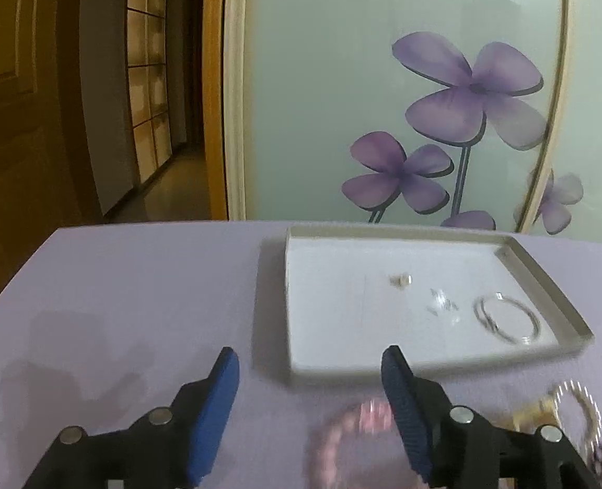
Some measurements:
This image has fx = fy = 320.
> If I drew a straight line from the table @ column 129, row 300 to the white tray @ column 547, row 284, how long would it be?
1. 33.2 inches 2. 17.6 inches
2
> Can you tell how far the table @ column 129, row 300 is from the camera?
1. 10.8 inches 2. 5.8 inches
1
> What is the distance between the camera and the white tray @ column 547, row 284?
1. 11.2 inches 2. 7.9 inches 3. 5.5 inches 4. 3.9 inches
1
